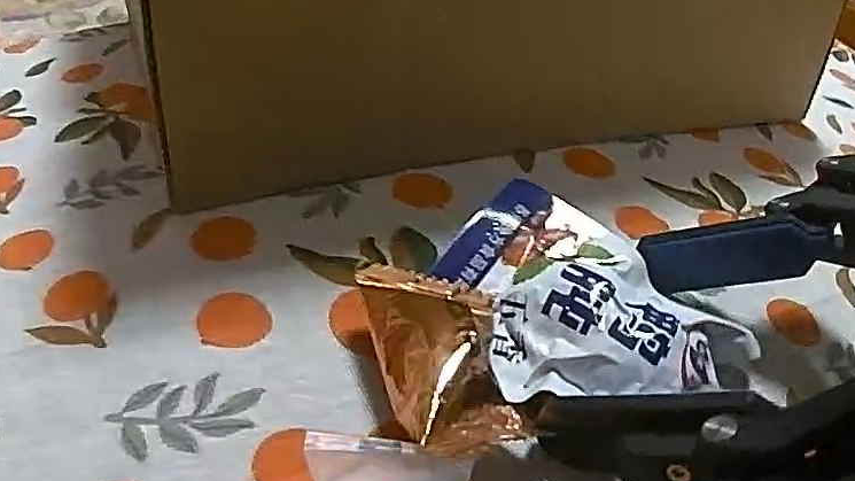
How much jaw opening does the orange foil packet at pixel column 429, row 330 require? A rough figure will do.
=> Probably around 3 centimeters.
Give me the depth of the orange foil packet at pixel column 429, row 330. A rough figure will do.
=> I'd estimate 17 centimeters.
